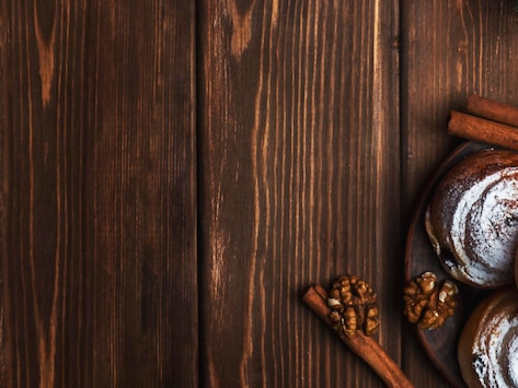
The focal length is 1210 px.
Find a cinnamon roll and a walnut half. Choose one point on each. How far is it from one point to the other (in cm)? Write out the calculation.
Cinnamon roll: pixel (487, 214), depth ≈ 57.3 cm
Walnut half: pixel (353, 306), depth ≈ 60.4 cm
Difference in the image plane ≈ 8.0 cm
Depth difference = 60.4 - 57.3 = 3.1 cm
Distance = √(difference in the image plane² + depth difference²) = √(8.0² + 3.1²) = 8.6 cm
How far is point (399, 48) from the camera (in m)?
0.61
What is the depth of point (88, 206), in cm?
61.7
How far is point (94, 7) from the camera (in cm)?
61.3
